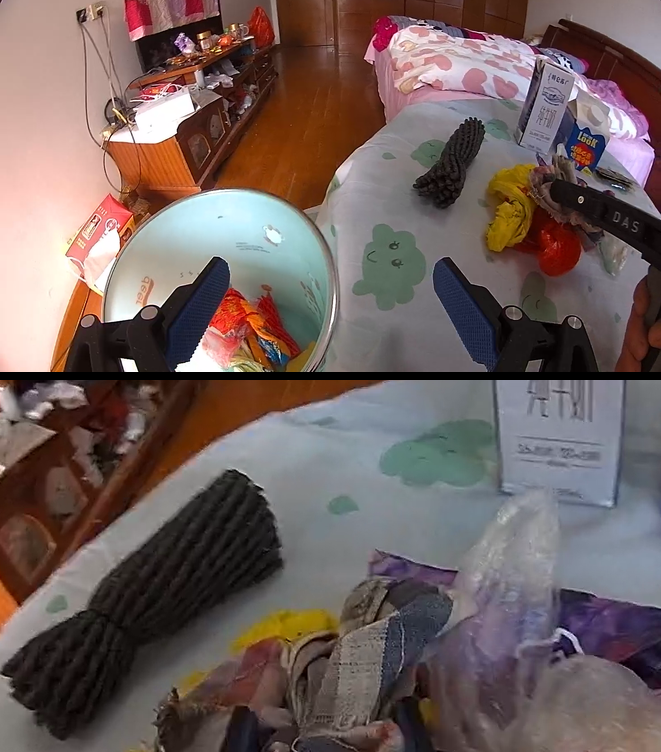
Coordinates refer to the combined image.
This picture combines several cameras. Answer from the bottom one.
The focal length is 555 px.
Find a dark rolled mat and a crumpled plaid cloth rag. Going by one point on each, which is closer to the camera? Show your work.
Dark rolled mat: at (155, 603), depth: about 19.9 cm
Crumpled plaid cloth rag: at (334, 709), depth: about 11.2 cm
Depths: 11.2 < 19.9
Closer: crumpled plaid cloth rag
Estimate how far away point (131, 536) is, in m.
0.273
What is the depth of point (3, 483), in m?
1.031
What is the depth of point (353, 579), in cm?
22.2
